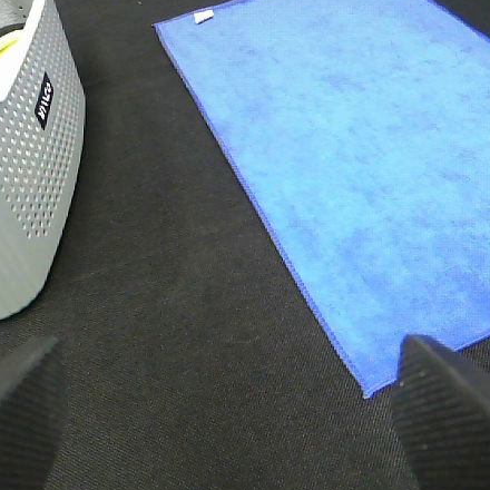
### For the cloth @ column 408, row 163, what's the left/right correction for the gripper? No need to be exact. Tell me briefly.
Close to 17 cm right.

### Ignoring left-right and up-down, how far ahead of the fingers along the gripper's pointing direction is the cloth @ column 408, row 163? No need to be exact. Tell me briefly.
Approximately 40 cm.

